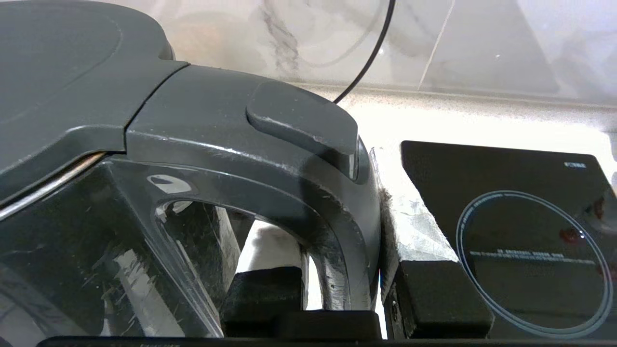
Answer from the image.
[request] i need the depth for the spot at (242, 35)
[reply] 44.0 cm
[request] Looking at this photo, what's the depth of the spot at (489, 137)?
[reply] 51.4 cm
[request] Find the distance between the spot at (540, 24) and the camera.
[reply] 39.9 cm
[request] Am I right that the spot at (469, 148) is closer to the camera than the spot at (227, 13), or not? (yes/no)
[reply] No
